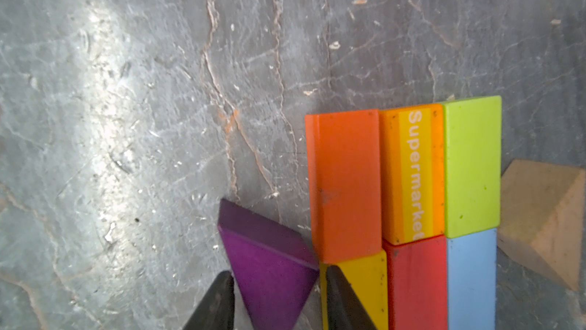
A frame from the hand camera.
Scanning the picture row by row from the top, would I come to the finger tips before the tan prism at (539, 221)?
No.
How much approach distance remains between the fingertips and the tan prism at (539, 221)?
24 millimeters.
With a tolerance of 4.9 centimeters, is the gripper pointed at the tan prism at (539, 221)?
No.
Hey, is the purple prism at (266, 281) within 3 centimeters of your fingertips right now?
Yes.
